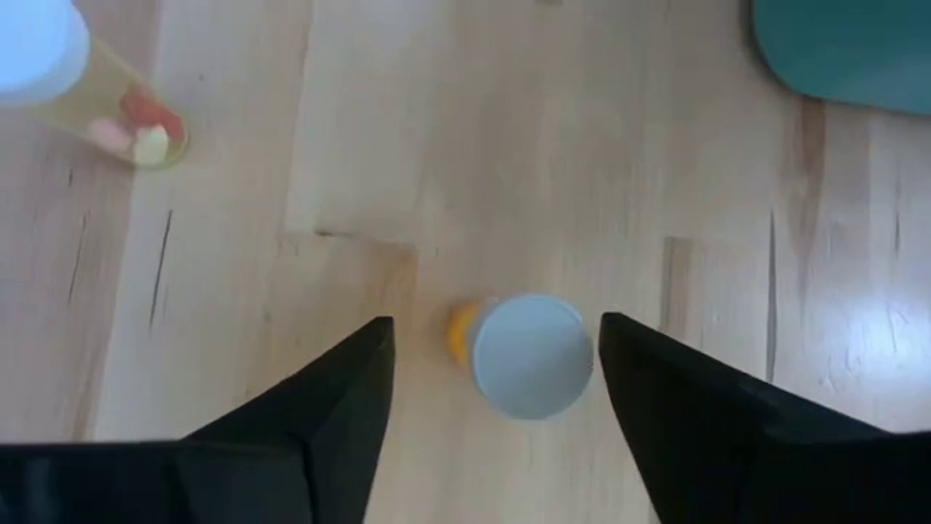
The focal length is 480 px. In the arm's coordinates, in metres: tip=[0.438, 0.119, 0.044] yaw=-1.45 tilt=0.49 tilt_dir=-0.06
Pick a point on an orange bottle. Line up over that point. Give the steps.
Orange bottle: at (531, 355)
Spot straight below the gripper: (508, 338)
Error right in the picture ≈ 0.002 m
Error up in the picture ≈ -0.003 m
Picture right, in the arm's axes = (cos(yaw), sin(yaw)) = (cos(-1.45), sin(-1.45)) = (0.121, -0.993)
Picture up, in the arm's axes = (-sin(yaw), cos(yaw)) = (0.993, 0.121)
Move = error right · picture right + error up · picture up = 0.002 · (0.121, -0.993) + (-0.003) · (0.993, 0.121) = (-0.003, -0.002) m
Goal = tip + move = (0.438, 0.119) + (-0.003, -0.002) = (0.435, 0.117) m
Length of the move = √((-0.003)² + (-0.002)²) = 0.004 m
Lined up to begin with (within 0.02 m)? 0.004 < 0.02, so yes
